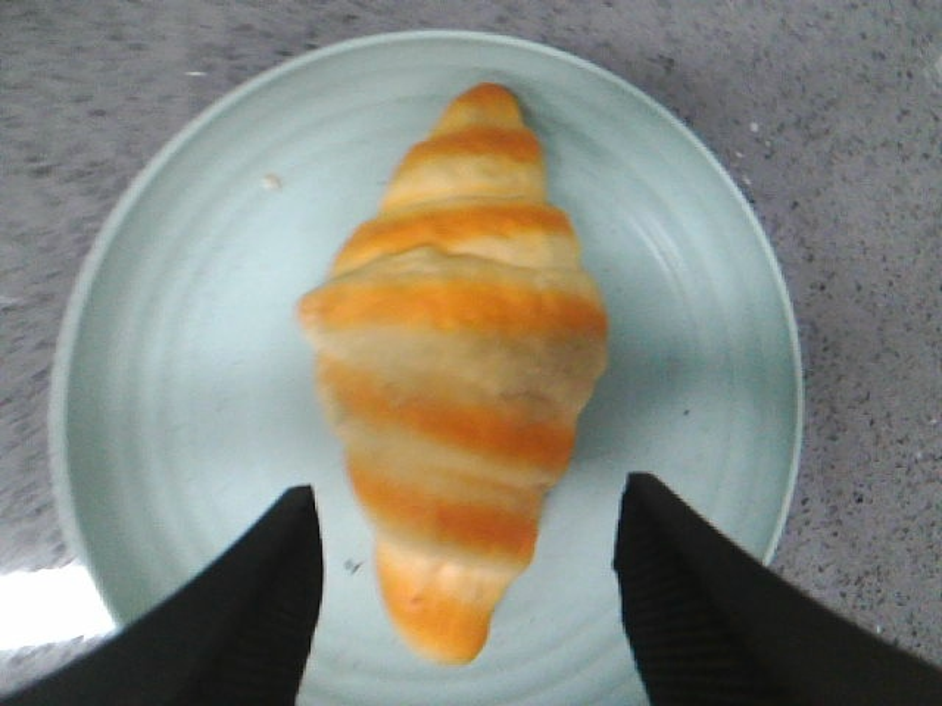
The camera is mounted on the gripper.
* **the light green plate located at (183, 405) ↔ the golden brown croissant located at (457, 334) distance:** 3.4 inches
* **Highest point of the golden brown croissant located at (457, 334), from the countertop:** 2.0 inches
